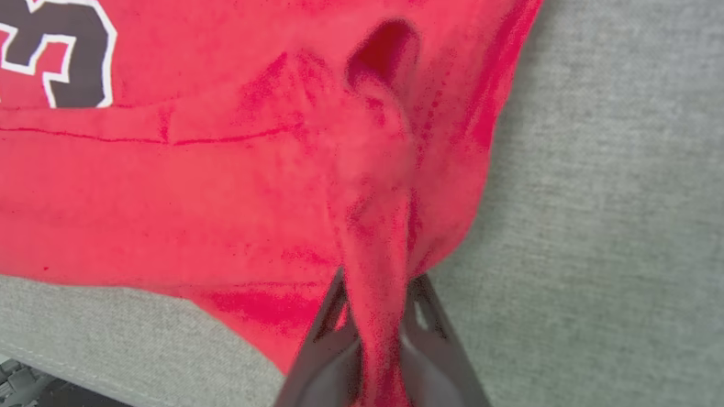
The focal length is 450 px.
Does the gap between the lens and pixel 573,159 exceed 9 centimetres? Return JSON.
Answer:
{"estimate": true}
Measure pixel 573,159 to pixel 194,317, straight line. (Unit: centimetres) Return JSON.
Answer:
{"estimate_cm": 13.0}
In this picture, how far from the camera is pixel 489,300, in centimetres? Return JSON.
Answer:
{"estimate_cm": 11.7}
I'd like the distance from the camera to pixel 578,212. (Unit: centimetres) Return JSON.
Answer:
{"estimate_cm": 11.1}
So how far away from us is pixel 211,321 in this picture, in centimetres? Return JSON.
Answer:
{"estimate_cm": 15.2}
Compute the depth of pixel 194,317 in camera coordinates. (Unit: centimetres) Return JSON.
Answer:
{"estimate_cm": 15.5}
